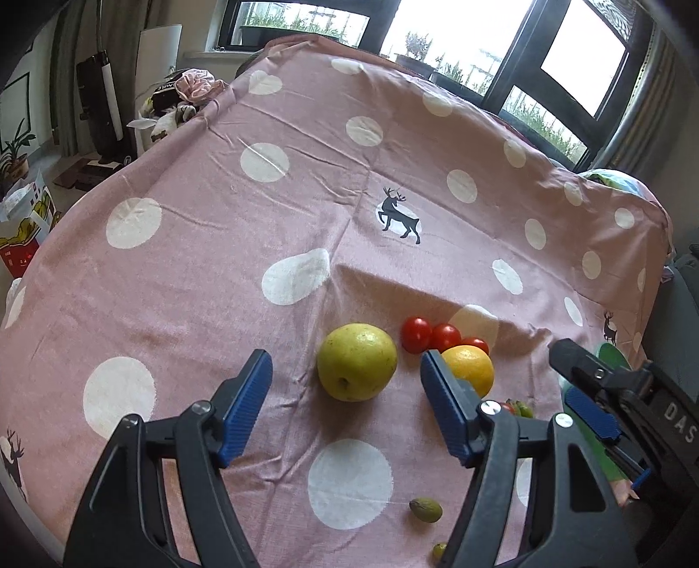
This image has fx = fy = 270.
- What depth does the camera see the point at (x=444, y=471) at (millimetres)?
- It's 163 millimetres away.
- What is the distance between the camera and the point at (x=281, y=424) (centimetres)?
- Roughly 13.3 centimetres.
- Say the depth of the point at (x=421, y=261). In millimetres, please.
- 284 millimetres.
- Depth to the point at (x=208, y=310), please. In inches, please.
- It's 7.6 inches away.
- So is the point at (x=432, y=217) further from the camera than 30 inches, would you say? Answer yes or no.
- no
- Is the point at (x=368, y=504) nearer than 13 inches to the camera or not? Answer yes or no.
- yes
